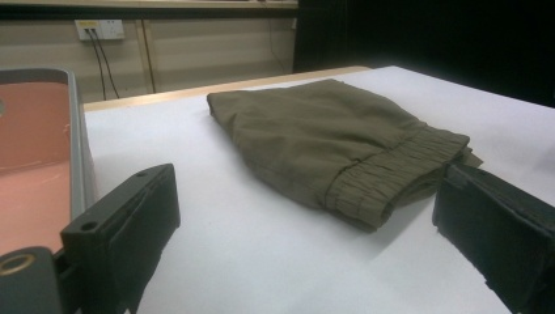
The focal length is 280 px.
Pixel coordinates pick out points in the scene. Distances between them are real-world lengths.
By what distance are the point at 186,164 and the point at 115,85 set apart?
128.3cm

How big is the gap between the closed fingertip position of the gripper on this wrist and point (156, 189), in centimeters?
5.4

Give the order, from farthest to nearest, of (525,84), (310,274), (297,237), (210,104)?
(525,84) > (210,104) > (297,237) > (310,274)

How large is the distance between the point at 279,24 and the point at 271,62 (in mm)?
229

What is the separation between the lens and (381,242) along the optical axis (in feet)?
0.68

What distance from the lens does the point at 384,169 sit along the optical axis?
238 millimetres

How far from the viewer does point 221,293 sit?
167 mm

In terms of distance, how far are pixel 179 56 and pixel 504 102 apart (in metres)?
1.39

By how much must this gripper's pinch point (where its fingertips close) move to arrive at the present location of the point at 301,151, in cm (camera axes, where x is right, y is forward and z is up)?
(1.0, 12.7, 1.1)

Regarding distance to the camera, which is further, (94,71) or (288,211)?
(94,71)

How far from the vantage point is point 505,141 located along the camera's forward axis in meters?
0.36

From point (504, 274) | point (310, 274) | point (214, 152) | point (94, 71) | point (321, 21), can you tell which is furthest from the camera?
point (321, 21)

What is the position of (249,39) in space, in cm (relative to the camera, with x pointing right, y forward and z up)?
(-16.0, 166.0, 68.5)

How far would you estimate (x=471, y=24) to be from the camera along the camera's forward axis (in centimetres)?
98.7

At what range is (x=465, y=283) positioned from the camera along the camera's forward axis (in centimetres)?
18.1

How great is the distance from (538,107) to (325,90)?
15.19 inches

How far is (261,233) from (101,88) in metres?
1.38

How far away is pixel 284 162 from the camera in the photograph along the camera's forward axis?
0.24m

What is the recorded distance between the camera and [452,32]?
105.8cm

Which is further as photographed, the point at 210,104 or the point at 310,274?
the point at 210,104

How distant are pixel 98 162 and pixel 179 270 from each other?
163mm

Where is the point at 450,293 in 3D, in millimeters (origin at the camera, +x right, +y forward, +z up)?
(108, 175, -85)

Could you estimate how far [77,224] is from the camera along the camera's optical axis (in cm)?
6.1

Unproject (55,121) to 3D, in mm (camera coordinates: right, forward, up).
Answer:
(-195, 248, 31)

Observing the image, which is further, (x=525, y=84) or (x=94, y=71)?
(x=94, y=71)

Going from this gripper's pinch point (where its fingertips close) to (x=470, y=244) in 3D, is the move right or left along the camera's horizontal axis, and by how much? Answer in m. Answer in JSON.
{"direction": "right", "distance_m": 0.047}

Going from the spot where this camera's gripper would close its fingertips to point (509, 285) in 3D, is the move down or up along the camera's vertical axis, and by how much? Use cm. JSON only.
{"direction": "down", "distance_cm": 2.6}
